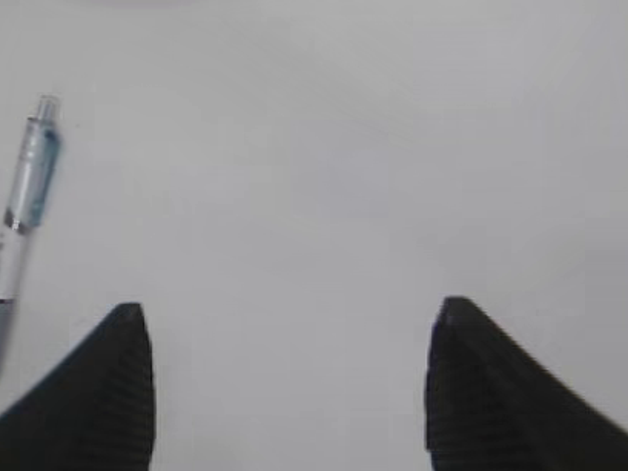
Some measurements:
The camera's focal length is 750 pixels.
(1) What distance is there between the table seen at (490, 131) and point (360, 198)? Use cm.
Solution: Best guess: 6.8 cm.
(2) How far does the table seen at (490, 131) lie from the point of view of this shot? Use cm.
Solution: 34.9 cm, roughly.
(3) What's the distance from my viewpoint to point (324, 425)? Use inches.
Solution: I'd estimate 14.3 in.
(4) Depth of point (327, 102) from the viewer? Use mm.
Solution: Roughly 346 mm.
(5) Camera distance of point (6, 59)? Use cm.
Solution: About 34.0 cm from the camera.
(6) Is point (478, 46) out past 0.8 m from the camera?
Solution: No.
